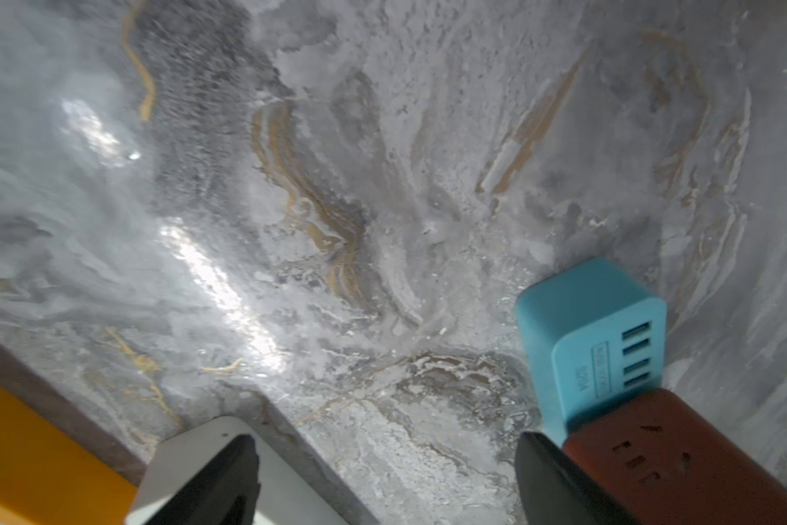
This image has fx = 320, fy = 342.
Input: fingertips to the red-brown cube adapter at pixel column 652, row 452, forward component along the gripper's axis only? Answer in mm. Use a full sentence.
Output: The forward offset of the red-brown cube adapter at pixel column 652, row 452 from the gripper's fingertips along the approach axis is 24 millimeters.
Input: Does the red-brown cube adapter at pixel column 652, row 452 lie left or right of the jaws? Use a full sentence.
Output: The side of the gripper that the red-brown cube adapter at pixel column 652, row 452 is on is the right.
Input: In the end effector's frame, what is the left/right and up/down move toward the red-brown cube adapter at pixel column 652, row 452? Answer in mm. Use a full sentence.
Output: The alignment correction needed for the red-brown cube adapter at pixel column 652, row 452 in the tool frame is 107 millimeters right and 33 millimeters down.
